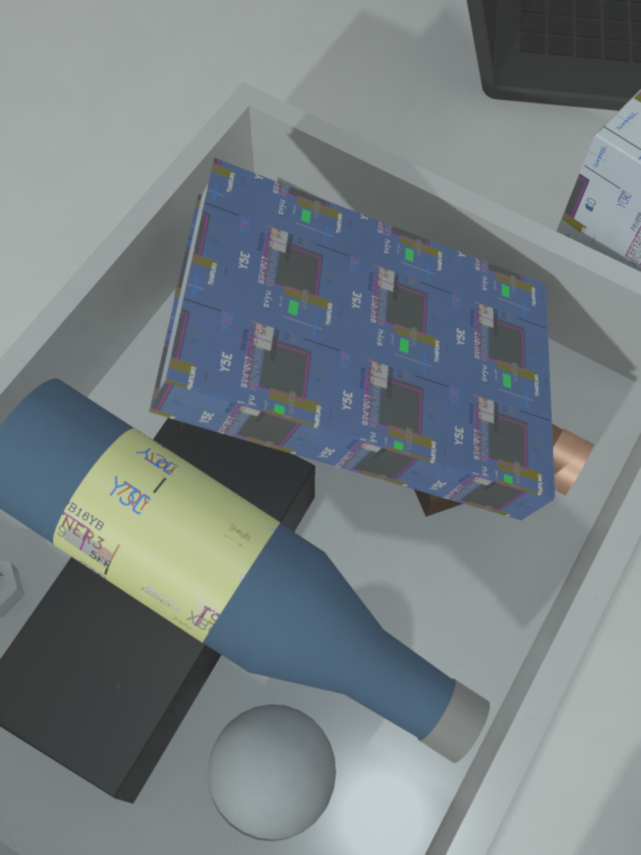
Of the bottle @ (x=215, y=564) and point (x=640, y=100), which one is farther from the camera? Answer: point (x=640, y=100)
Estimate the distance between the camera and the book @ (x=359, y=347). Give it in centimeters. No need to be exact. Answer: about 41 centimeters
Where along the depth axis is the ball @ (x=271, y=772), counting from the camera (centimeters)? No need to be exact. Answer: about 38 centimeters
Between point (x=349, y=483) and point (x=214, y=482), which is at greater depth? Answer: point (x=349, y=483)
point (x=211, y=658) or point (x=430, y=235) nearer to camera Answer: point (x=211, y=658)
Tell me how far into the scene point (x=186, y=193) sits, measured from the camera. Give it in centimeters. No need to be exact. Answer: about 50 centimeters
